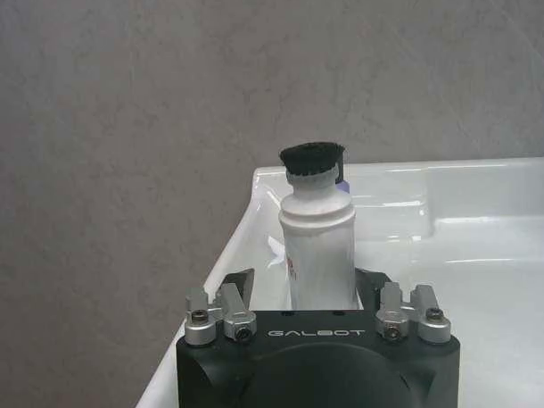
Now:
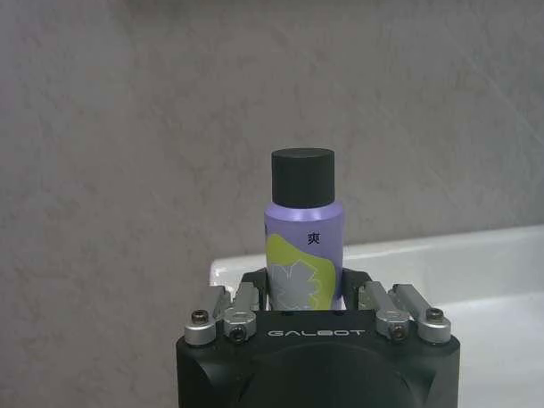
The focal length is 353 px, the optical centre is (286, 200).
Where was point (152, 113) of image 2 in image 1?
[213, 45]
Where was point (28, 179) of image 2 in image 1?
[122, 96]
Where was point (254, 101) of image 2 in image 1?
[295, 35]
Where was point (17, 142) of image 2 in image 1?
[115, 67]
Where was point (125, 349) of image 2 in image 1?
[187, 235]
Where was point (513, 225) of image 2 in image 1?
[520, 155]
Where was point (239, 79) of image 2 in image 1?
[283, 17]
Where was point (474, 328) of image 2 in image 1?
[466, 235]
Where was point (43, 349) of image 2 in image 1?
[129, 229]
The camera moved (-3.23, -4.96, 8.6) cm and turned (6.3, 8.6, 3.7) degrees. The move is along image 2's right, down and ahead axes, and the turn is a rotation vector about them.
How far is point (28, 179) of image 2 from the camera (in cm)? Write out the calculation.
Same point in image 1: (122, 96)
Lens distortion: small
Corrected for the turn = (122, 96) rotated by (-6.3, -8.6, -3.7) degrees = (52, 143)
Disparity in y = 143 − 179 = -36 px
Pixels from centre = 143 − 200 = -57 px
Depth = (focal length × move down − pixels from centre × move ahead) / disparity = (353 × (-4.96) − (-57) × 8.6) / (-36) = (-1750.88 − (-490.2)) / (-36) = -1260.68 / (-36) = 35.0 cm
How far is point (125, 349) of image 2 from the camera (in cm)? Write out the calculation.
Same point in image 1: (187, 235)
Lens distortion: small
Corrected for the turn = (187, 235) rotated by (-6.3, -8.6, -3.7) degrees = (128, 287)
Disparity in y = 287 − 349 = -62 px
Pixels from centre = 287 − 200 = 87 px
Depth = (focal length × move down − pixels from centre × move ahead) / disparity = (353 × (-4.96) − 87 × 8.6) / (-62) = (-1750.88 − 748.2) / (-62) = -2499.08 / (-62) = 40.3 cm
